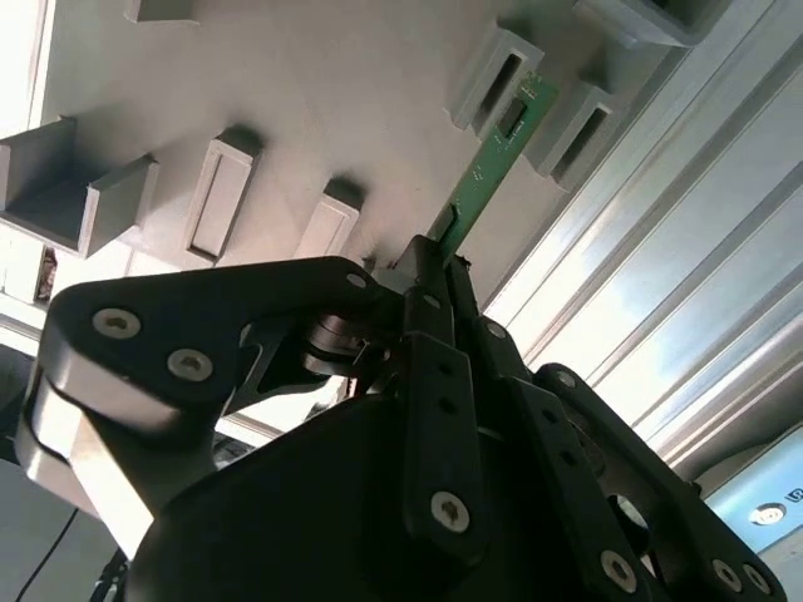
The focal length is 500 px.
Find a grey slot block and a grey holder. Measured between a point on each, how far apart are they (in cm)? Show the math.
Grey slot block: pixel (232, 153), depth ≈ 19.7 cm
Grey holder: pixel (73, 213), depth ≈ 20.0 cm
Gap in the image plane ≈ 7.0 cm
Depth gap = 20.0 - 19.7 = 0.3 cm
Total distance = sqrt(gap in the image plane^2 + depth gap^2) = sqrt(7.0^2 + 0.3^2) = 7.0 cm
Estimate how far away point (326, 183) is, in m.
0.212
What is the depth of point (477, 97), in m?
0.173
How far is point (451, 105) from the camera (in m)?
0.194
